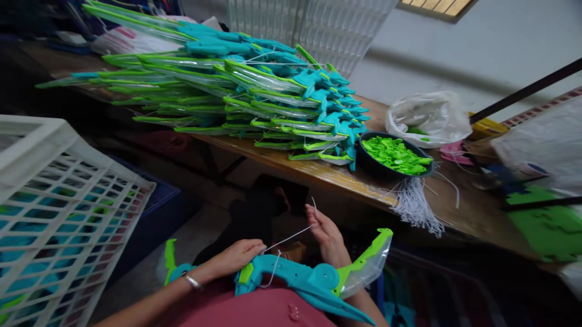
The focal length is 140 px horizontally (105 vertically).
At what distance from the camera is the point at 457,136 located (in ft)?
2.180

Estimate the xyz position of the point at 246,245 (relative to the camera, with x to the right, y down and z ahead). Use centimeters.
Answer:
(-8.8, 24.8, 33.0)

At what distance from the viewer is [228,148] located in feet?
1.688

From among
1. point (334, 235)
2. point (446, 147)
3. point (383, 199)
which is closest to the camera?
point (334, 235)

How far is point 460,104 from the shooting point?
0.606m

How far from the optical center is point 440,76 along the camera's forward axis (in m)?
1.451

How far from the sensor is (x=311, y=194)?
1.195 m

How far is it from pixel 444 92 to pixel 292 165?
2.656 feet

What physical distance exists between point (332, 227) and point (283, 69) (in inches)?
28.68

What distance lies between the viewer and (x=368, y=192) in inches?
18.84

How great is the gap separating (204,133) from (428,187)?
860 mm

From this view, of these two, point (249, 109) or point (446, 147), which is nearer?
point (249, 109)

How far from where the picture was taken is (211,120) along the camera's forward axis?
498 mm

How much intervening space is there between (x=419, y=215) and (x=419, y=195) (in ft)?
0.357

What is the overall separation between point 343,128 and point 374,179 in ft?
0.913

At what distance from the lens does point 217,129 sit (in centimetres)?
45.6

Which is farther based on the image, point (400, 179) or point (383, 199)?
point (400, 179)

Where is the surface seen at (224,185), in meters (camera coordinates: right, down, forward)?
(-0.453, 0.221, 1.093)

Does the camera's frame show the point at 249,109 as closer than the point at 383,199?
Yes

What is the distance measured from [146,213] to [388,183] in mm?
967

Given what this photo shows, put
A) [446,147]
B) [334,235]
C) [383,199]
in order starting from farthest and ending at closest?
[446,147], [383,199], [334,235]

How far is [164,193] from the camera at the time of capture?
2.056 feet

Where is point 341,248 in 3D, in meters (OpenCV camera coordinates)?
(0.139, 0.275, 0.354)
